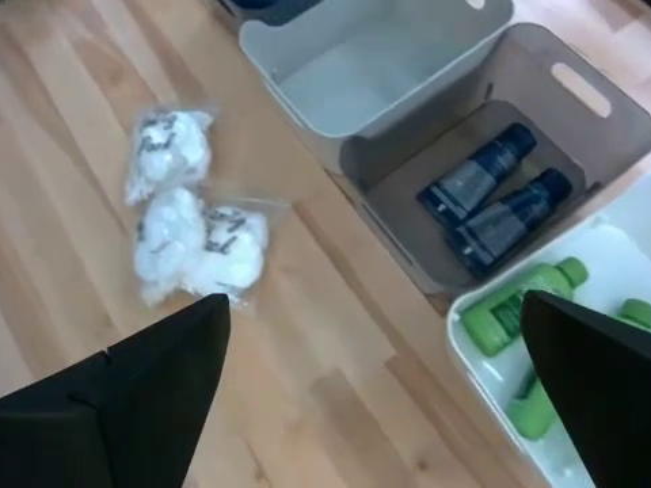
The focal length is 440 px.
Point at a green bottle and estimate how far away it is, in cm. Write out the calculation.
Pixel: (491, 317)
Opposite edges: (472, 338), (578, 260)
Apparent size = sqrt((578 - 472)**2 + (338 - 260)**2) = 132 px
Physical size ~ 10.1 cm
Distance from the camera = focal length * physical size / apparent size = 440 * 10.1 / 132 = 33.7 cm
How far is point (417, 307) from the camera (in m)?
0.356
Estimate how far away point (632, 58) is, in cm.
41.5
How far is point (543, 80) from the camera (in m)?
0.361
